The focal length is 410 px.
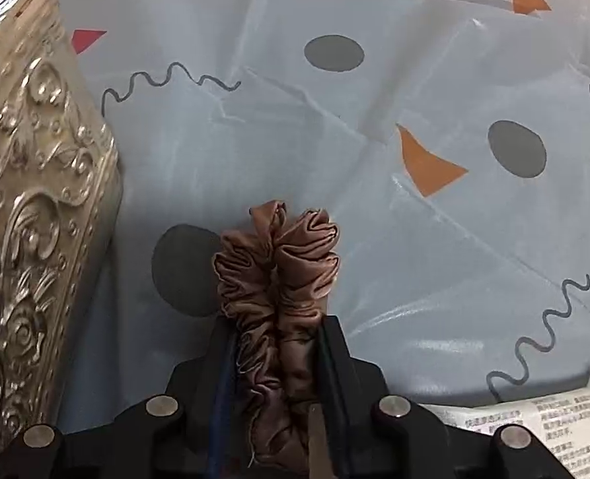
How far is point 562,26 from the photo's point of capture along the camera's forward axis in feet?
0.60

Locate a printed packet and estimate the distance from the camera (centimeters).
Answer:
(567, 441), 8.8 centimeters

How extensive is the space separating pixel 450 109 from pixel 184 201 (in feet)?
0.40

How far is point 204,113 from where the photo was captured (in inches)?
6.14

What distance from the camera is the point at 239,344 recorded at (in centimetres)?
10.2

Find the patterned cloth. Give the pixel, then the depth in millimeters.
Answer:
(415,57), 177 millimeters

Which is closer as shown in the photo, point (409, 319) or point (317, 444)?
point (317, 444)

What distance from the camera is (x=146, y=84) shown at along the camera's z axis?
15.9cm

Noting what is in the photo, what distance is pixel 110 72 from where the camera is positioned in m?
0.16

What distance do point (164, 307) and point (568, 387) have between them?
0.487 ft

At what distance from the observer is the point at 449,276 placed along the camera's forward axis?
0.444 feet

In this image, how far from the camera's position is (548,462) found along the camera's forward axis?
0.180 ft

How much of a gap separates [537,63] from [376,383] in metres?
0.20

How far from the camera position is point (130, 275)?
0.13 meters

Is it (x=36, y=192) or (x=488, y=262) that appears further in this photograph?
(x=488, y=262)

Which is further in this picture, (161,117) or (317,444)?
(161,117)

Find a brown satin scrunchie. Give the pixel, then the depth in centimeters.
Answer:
[277, 287], 10.7 centimeters

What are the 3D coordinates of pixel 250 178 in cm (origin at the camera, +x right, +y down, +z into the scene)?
(-1.6, -2.2, 14.6)

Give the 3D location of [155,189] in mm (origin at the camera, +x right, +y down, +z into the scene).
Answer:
(-51, -18, 141)

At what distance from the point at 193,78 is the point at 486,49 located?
15.0 cm
